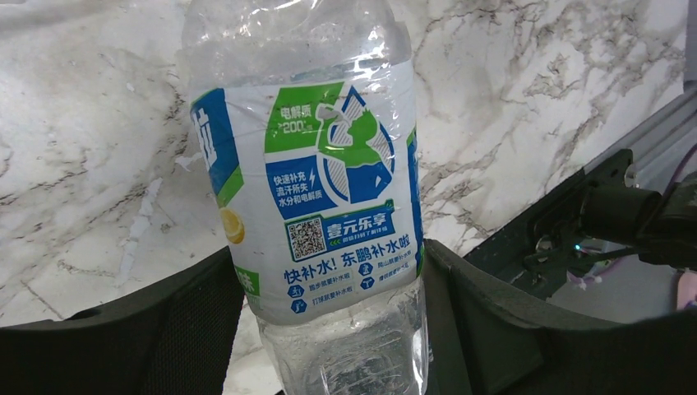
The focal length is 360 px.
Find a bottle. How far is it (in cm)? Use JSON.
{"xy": [296, 65], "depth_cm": 8.6}
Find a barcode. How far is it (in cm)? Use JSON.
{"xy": [306, 234], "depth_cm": 9.7}
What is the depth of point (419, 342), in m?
0.127
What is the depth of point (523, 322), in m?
0.065
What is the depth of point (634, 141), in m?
0.454
